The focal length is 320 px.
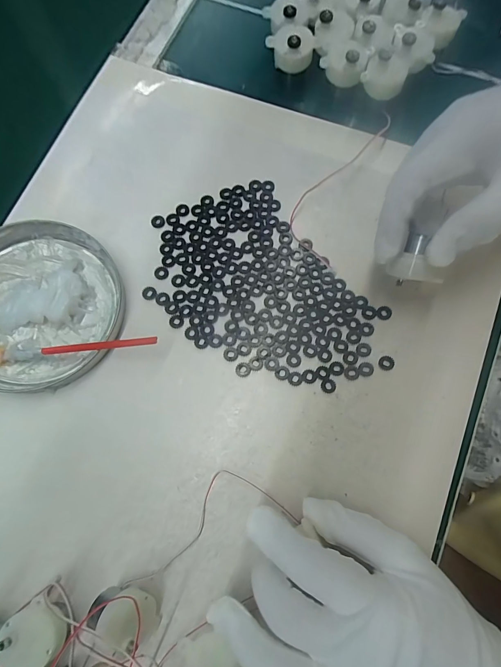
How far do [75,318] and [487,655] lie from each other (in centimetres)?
32.4

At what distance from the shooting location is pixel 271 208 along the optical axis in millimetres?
284

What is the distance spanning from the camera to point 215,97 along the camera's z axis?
330 millimetres

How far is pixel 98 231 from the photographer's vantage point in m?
0.28

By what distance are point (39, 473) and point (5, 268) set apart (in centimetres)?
16.0

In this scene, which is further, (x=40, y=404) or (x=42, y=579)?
(x=40, y=404)

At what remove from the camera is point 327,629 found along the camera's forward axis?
0.430 feet

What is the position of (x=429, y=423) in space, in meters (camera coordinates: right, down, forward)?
(0.119, 0.062, 0.203)

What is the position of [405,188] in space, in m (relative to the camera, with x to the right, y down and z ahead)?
(0.090, -0.079, 0.202)

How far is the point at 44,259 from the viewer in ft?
0.90

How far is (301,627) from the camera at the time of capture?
0.14m

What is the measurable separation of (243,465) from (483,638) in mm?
157

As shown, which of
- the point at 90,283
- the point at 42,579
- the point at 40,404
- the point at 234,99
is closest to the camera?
the point at 42,579

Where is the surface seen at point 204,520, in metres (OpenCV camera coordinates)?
(-0.030, 0.125, 0.195)

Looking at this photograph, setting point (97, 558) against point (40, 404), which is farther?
point (40, 404)

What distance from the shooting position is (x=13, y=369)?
242mm

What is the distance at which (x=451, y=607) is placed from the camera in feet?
0.45

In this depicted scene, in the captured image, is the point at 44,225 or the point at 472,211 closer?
the point at 472,211

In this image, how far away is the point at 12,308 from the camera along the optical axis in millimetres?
255

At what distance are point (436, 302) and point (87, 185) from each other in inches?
11.51

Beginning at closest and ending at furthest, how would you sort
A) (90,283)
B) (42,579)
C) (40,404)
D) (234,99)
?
1. (42,579)
2. (40,404)
3. (90,283)
4. (234,99)

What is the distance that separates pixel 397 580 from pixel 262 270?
0.22 m

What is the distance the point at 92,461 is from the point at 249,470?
109mm
